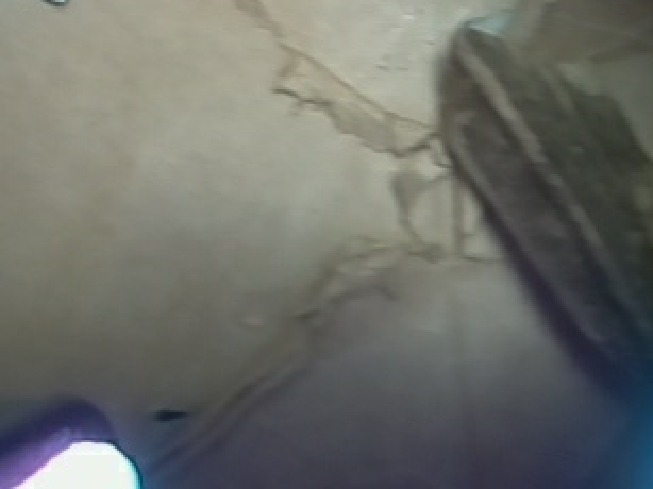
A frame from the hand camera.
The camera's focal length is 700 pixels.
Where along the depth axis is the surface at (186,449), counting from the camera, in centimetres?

I'd say 11.2 centimetres.

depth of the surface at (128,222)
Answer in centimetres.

About 11.0 centimetres from the camera.

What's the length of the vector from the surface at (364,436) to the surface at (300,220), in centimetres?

Close to 3.5 centimetres.

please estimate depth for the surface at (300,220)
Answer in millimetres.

The depth is 110 millimetres.

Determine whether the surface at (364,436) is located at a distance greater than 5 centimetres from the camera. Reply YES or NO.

YES

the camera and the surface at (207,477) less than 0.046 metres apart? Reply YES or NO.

NO

